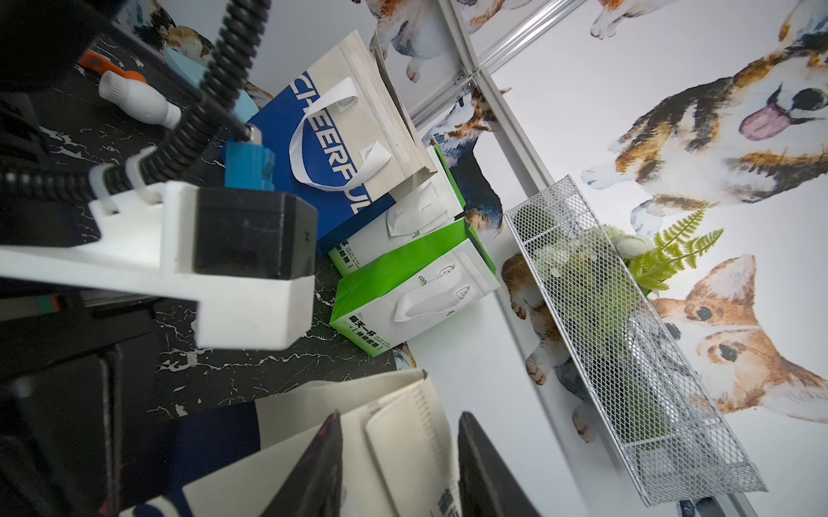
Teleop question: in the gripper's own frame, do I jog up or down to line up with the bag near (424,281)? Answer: down
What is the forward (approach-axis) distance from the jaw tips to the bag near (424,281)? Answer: 30.8 cm
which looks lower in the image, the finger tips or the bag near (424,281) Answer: the finger tips
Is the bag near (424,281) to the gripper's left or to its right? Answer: right
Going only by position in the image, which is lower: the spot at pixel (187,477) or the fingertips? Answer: the spot at pixel (187,477)
